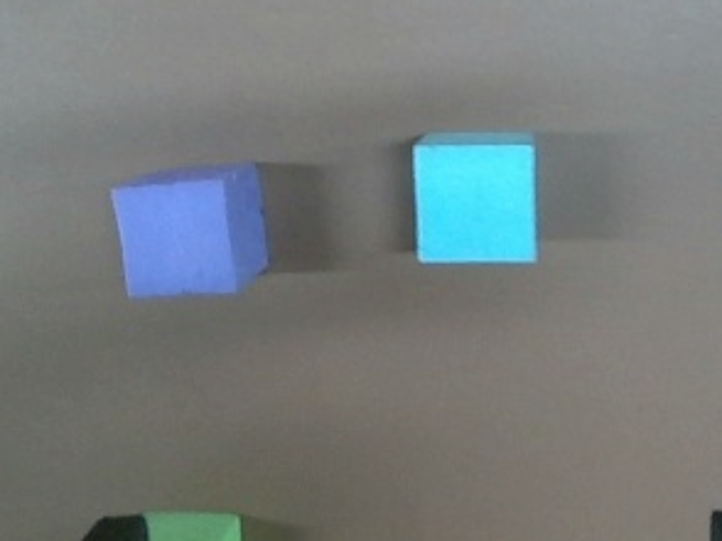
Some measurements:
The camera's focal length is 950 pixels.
> In comparison with the purple block at column 190, row 229, is the cyan block at column 475, row 197 positioned left or right in the photo?
right
> Is a gripper opening of 100 millimetres too small to fit around the purple block at column 190, row 229? Reply YES or NO.
NO
> Based on the image, is the cyan block at column 475, row 197 less than 80 millimetres across? Reply YES or NO.
YES
